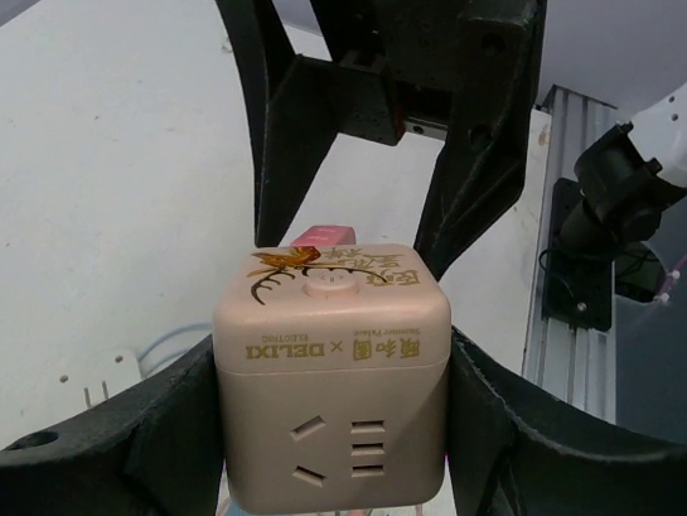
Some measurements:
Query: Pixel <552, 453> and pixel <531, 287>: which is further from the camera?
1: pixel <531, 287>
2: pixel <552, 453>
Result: 1
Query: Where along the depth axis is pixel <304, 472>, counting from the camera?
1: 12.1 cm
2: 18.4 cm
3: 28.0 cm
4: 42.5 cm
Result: 1
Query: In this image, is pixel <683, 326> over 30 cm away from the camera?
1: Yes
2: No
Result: 1
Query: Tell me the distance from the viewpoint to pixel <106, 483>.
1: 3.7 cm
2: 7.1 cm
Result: 2
